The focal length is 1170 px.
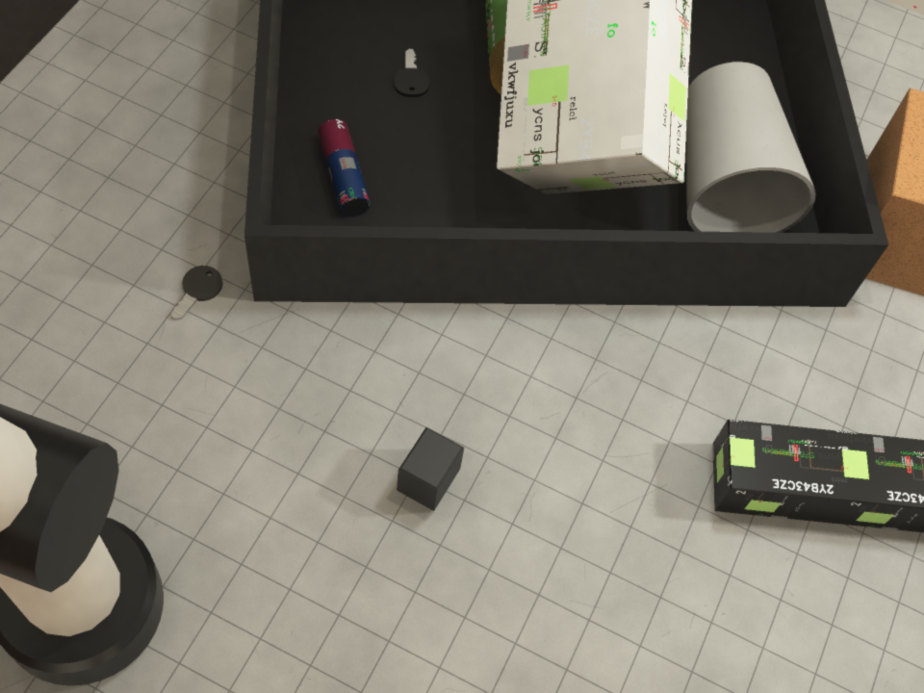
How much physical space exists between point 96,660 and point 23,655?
0.037m

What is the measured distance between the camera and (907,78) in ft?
2.981

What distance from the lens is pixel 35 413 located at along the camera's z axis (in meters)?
0.713

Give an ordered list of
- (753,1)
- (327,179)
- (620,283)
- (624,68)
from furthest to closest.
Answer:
(753,1) → (327,179) → (620,283) → (624,68)

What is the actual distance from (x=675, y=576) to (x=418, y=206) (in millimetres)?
304

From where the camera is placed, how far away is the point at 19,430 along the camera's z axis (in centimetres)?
48.1

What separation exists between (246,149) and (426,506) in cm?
29.7

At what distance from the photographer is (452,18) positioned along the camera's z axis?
0.899 m

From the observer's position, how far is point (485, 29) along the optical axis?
0.896 metres

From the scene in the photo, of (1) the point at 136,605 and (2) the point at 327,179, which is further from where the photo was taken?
(2) the point at 327,179

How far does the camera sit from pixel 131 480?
0.696m

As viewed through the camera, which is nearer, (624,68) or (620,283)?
(624,68)

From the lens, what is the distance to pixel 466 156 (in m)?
0.833

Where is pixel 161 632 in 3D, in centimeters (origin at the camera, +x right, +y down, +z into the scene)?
(-16.8, 16.0, 65.3)

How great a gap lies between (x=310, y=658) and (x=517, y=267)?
0.884ft

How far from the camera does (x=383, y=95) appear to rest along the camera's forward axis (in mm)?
855

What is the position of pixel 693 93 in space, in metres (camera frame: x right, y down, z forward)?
(0.161, -0.175, 0.810)
